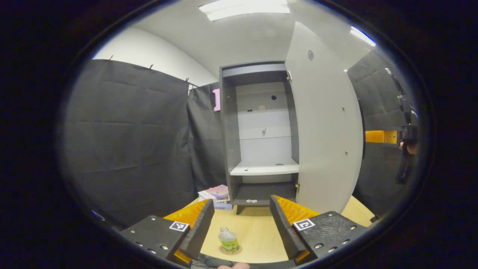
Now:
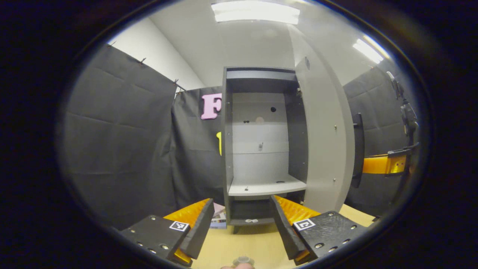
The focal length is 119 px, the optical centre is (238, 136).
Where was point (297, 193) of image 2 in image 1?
[296, 176]
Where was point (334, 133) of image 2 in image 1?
[313, 116]
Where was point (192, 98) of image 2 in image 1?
[204, 93]
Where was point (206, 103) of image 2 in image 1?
[216, 97]
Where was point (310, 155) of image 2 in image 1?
[301, 139]
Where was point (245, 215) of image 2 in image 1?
[247, 196]
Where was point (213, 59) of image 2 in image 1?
[220, 53]
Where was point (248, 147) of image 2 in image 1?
[252, 133]
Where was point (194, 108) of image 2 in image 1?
[207, 102]
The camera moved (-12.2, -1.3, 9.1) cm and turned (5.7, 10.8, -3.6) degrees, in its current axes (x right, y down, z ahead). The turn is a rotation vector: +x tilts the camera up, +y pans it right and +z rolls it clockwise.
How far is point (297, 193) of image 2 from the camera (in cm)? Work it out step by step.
In image 1: (296, 176)
Lens distortion: too large to triangulate
Depth ≈ 51.2 cm
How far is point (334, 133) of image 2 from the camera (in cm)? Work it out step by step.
In image 1: (313, 116)
Lens distortion: too large to triangulate
Depth ≈ 29.2 cm
